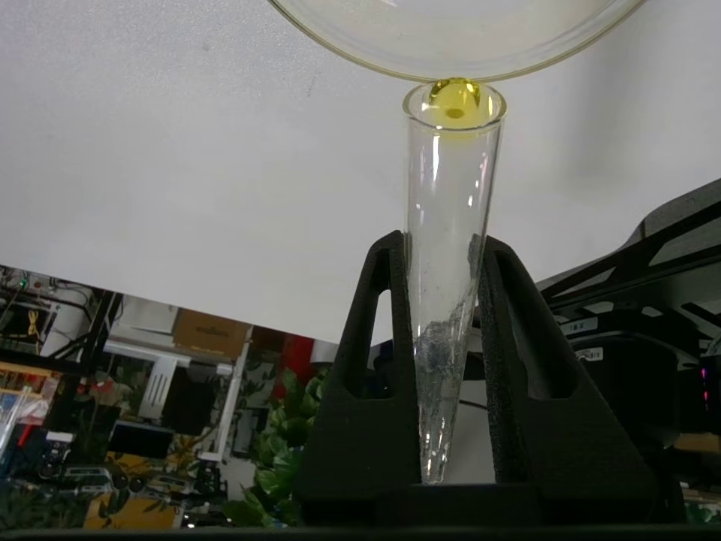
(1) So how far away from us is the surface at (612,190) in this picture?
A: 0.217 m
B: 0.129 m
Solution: A
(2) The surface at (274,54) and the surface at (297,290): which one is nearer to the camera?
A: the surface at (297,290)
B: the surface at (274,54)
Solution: B
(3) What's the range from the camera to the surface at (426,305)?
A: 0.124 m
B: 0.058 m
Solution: A
